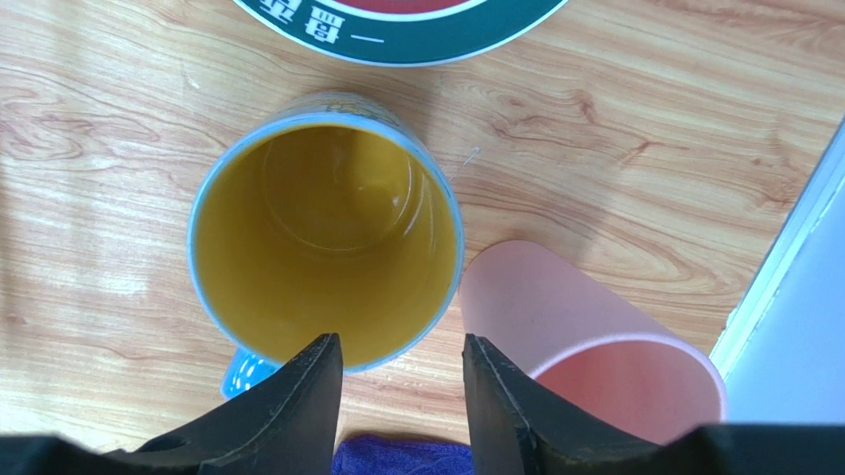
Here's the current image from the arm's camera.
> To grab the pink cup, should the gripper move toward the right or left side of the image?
Right.
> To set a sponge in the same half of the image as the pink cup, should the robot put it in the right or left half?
Right.
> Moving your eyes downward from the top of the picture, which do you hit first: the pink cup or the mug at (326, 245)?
The mug.
